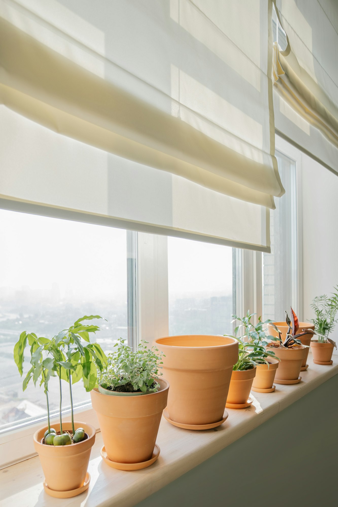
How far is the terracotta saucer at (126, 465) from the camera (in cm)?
70.8
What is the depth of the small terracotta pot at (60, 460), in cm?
60.7
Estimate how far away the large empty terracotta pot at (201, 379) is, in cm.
86.2
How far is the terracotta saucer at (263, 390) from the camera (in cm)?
121.9
